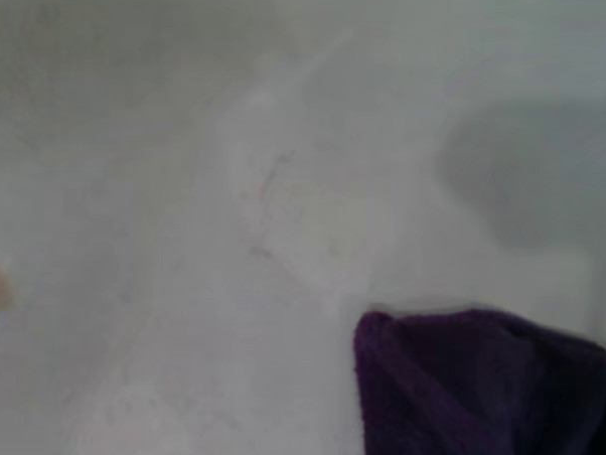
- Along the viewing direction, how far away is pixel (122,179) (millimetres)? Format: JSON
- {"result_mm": 247}
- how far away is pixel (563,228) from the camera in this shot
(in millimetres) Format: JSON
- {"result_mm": 244}
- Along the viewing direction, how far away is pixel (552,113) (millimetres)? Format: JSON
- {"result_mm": 253}
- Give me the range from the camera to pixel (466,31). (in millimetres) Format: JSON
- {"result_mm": 260}
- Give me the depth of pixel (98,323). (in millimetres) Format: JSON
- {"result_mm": 232}
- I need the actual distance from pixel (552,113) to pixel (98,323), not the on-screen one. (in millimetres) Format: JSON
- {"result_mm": 200}
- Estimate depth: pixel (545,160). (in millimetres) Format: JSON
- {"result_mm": 250}
